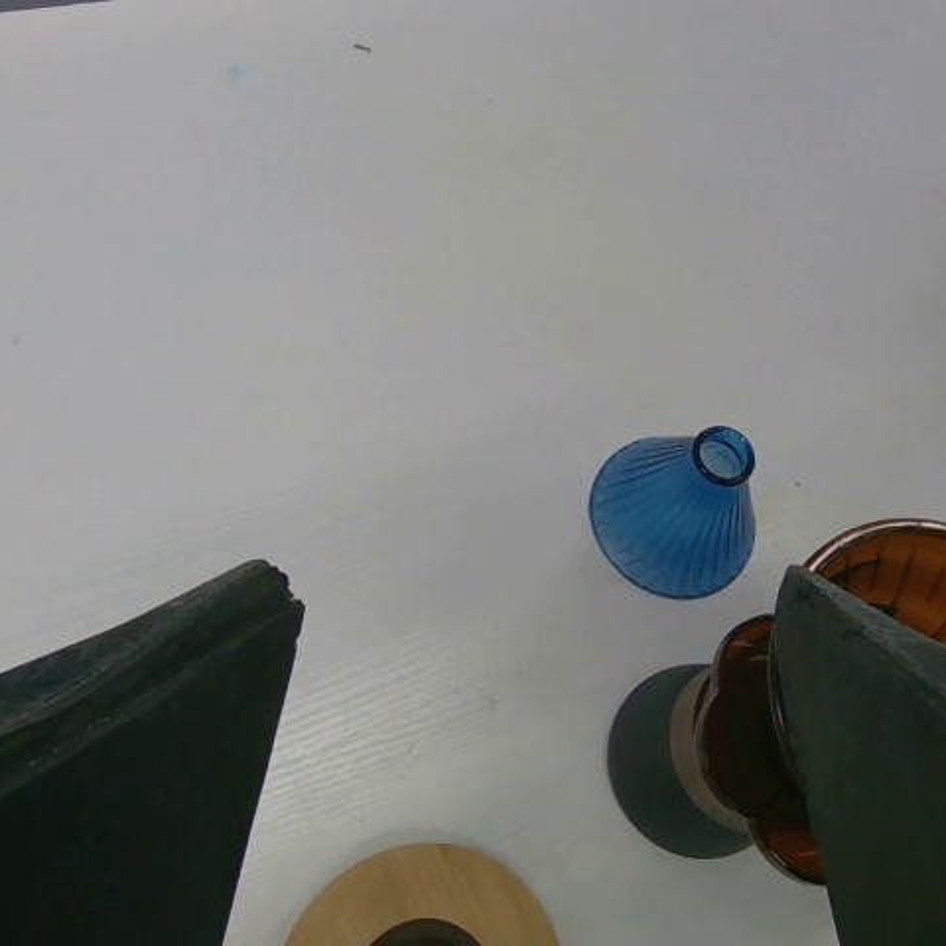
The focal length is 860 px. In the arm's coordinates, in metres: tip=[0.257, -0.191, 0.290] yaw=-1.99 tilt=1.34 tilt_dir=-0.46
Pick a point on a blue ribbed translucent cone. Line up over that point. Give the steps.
Blue ribbed translucent cone: pixel (676, 517)
Going straight down, the gripper lands at: (438, 770)
Offset right in the picture ≈ 0.106 m
Offset up in the picture ≈ 0.119 m
Picture right, in the arm's axes = (cos(yaw), sin(yaw)) = (cos(-1.99), sin(-1.99)) = (-0.407, -0.913)
Picture up, in the arm's axes = (-sin(yaw), cos(yaw)) = (0.913, -0.407)
Move = offset right × picture right + offset up × picture up = 0.106 × (-0.407, -0.913) + 0.119 × (0.913, -0.407) = (0.066, -0.145) m
Goal = tip + move = (0.257, -0.191) + (0.066, -0.145) = (0.323, -0.336) m
Length of the move = √(0.066² + (-0.145)²) = 0.159 m
Lined up already (within 0.02 m)? 0.159 ≥ 0.02, so no
